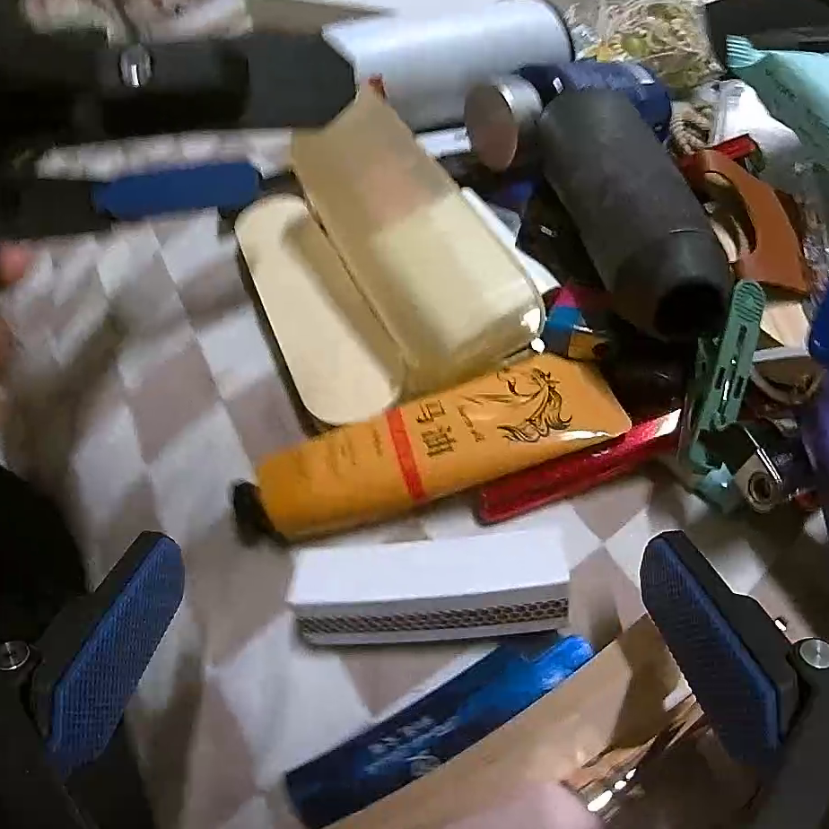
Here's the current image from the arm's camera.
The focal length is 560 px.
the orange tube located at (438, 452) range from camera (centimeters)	14.2
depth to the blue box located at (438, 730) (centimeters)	10.8
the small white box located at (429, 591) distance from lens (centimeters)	11.7
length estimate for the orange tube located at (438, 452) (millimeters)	102
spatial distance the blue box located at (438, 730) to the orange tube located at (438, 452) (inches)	2.8
